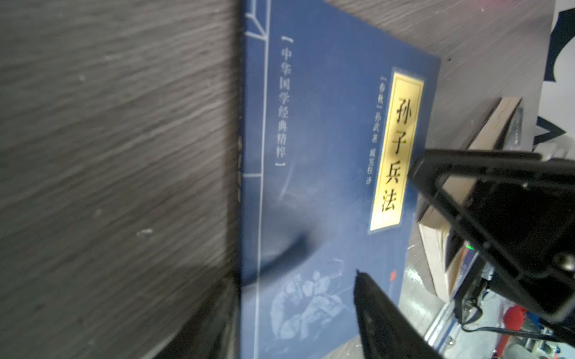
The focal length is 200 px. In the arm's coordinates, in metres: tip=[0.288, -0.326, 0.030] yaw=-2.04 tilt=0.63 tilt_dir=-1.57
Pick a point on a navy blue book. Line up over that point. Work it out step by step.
Navy blue book: at (338, 86)
Going straight down, the gripper lands at: (284, 277)
Offset right in the image ≈ 0.027 m
Offset up in the image ≈ 0.086 m
Image right, in the arm's axes = (cos(yaw), sin(yaw)) = (cos(-2.04), sin(-2.04)) = (-0.452, -0.892)
Image up, in the arm's axes = (-sin(yaw), cos(yaw)) = (0.892, -0.452)
Move = offset right * image right + offset up * image up = 0.027 * (-0.452, -0.892) + 0.086 * (0.892, -0.452) = (0.065, -0.063) m
New position = tip + move = (0.288, -0.326) + (0.065, -0.063) = (0.353, -0.389) m
Distance to move = sqrt(0.065^2 + (-0.063)^2) = 0.091 m
Lined up before the move (within 0.02 m)? 0.091 >= 0.02, so no
